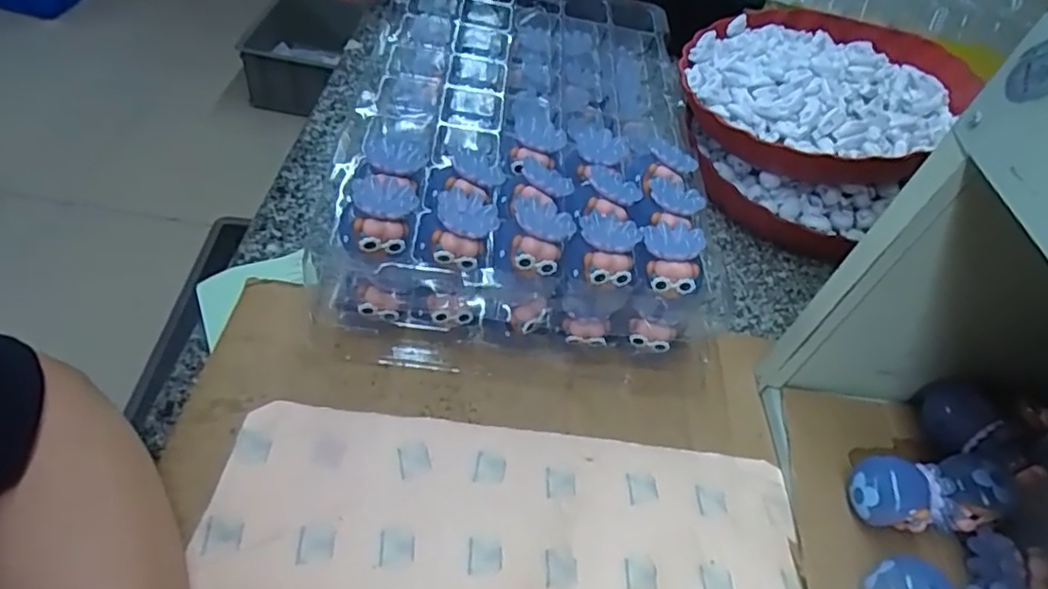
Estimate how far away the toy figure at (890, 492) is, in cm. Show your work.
Opposite edges: (847, 496), (943, 496)
Physical span ~ 5.7 cm
Span in the image = 943 - 847 = 96 px
Focal length ~ 640 px
Distance from the camera = focal length * physical span / span in the image = 640 * 5.7 / 96 = 38.0 cm
